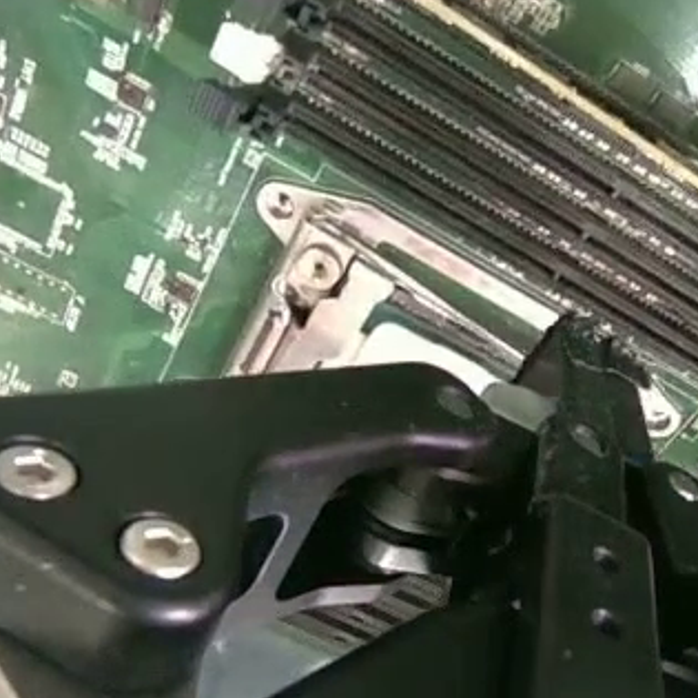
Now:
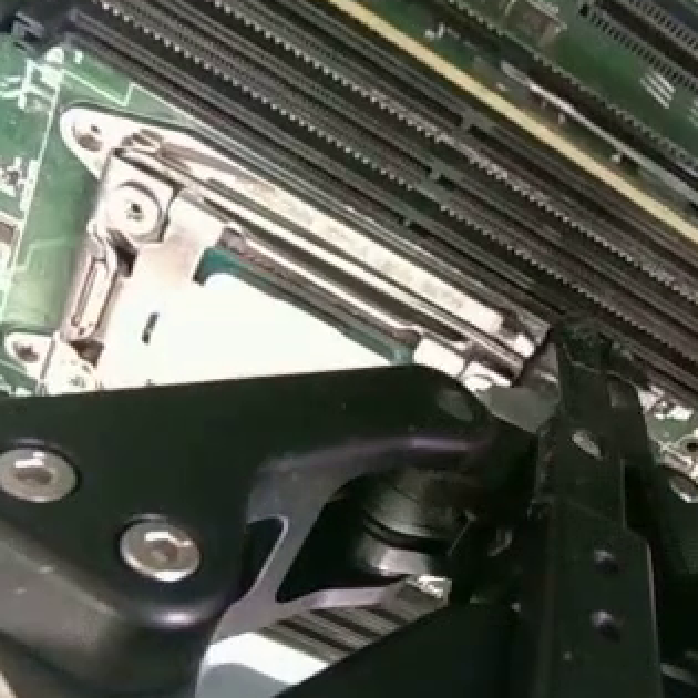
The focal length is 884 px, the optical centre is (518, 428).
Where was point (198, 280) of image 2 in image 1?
[364, 331]
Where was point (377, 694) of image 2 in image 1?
on the gripper
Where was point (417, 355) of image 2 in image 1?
hidden
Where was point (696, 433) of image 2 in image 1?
out of view
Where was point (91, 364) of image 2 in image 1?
hidden
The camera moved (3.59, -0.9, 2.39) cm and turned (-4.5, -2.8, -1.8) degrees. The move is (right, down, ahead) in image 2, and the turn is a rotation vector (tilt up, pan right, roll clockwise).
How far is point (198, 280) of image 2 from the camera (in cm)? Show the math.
In image 1: (364, 331)
Lens distortion: small
With the camera's turn undone = (364, 331) rotated by (4.5, 2.8, 1.8) degrees = (411, 257)
Shift in x = 411 - 198 = 213 px
Pixels from centre = 411 - 518 = -107 px
Depth = (focal length * move right - pixels from centre * move ahead) / shift = (884 * 3.59 - (-107) * 2.39) / 213 = (3173.56 - (-255.73)) / 213 = 3429.29 / 213 = 16.1 cm
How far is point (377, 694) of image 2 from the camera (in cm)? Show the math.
In image 1: it moves with the camera, so can't triangulate
Estimated depth ~ 7.2 cm
